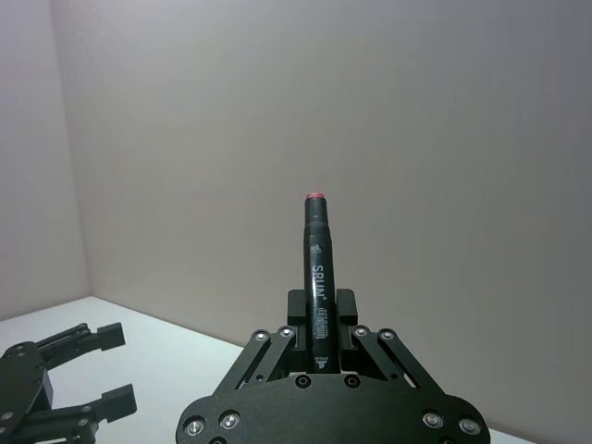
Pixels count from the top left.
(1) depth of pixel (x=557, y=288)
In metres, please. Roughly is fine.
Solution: 0.30 m
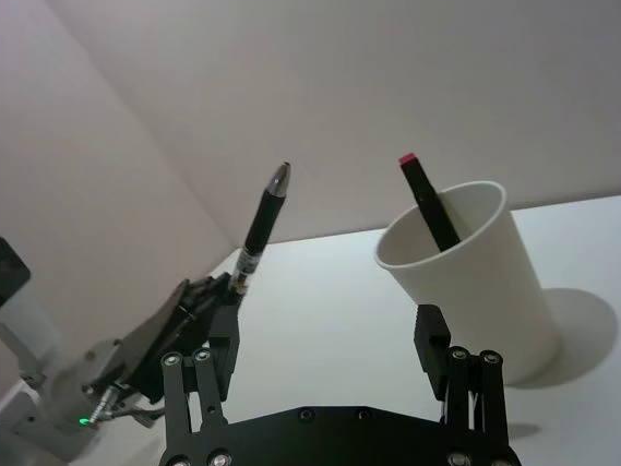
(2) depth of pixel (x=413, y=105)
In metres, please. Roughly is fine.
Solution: 0.46 m
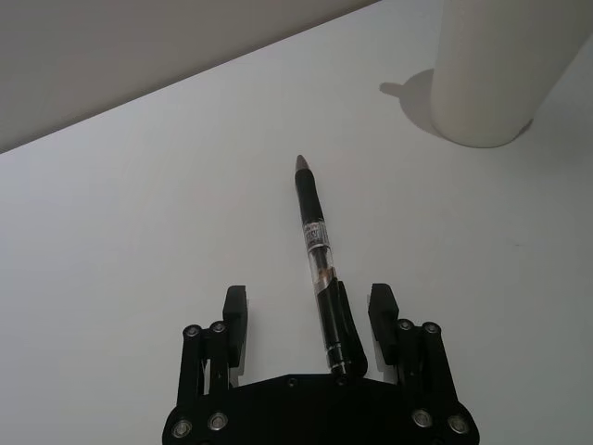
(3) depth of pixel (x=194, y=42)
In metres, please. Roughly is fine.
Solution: 0.30 m
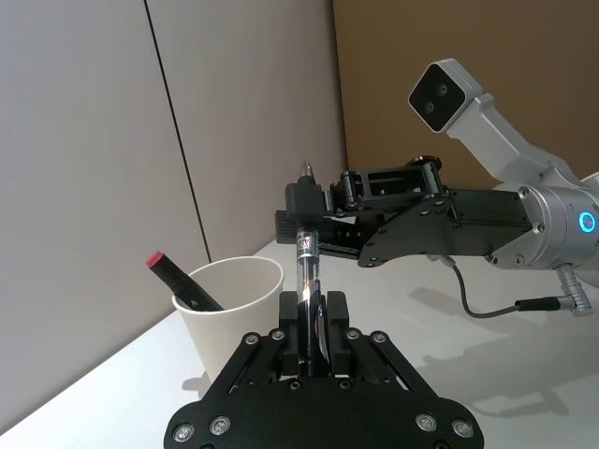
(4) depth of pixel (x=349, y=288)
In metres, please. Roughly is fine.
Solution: 0.47 m
